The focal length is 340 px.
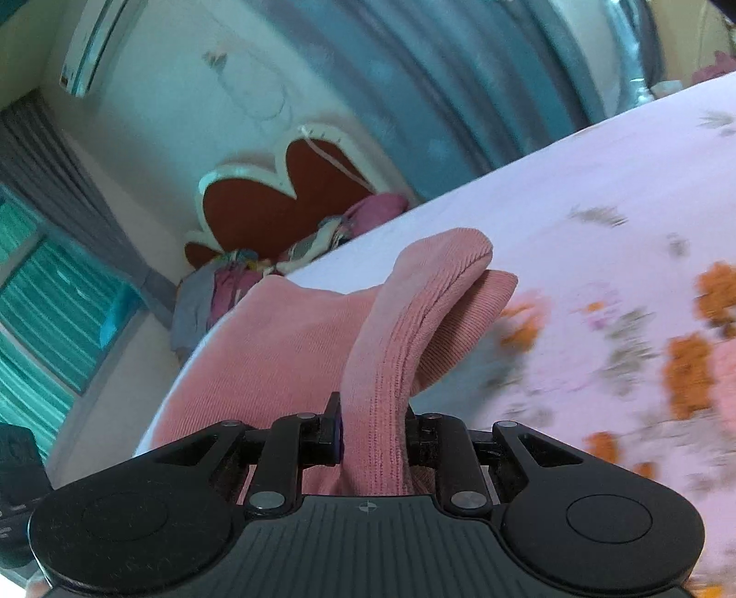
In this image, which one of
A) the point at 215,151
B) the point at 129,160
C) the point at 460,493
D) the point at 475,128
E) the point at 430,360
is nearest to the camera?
the point at 460,493

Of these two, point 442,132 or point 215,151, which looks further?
point 215,151

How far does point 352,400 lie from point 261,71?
148.7 cm

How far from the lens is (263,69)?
1.077 metres

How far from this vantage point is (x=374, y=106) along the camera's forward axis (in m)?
1.057

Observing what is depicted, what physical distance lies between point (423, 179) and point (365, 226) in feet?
0.960

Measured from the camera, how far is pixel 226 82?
3.721ft

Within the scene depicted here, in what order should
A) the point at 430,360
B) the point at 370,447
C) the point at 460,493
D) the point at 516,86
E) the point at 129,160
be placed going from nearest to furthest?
1. the point at 460,493
2. the point at 370,447
3. the point at 430,360
4. the point at 516,86
5. the point at 129,160

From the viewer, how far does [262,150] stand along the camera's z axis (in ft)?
4.476

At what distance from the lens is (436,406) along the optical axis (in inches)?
9.91

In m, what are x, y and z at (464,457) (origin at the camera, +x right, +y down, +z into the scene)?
(0.022, 0.033, 0.074)

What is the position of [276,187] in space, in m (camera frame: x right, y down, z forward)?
(-0.423, -0.597, 1.456)

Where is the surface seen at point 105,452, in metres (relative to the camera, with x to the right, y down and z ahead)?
(-1.498, 0.765, 1.411)

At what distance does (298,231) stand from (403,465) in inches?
63.60

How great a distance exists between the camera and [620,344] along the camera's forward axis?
17.7 centimetres

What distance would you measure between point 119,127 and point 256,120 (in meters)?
1.011

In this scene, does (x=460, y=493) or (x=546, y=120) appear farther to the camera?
(x=546, y=120)

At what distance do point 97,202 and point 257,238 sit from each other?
44.05 inches

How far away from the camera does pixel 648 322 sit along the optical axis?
0.169 metres

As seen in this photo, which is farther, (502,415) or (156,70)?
(156,70)

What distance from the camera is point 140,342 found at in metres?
1.743

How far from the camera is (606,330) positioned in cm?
19.1

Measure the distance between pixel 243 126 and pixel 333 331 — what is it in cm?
149.8
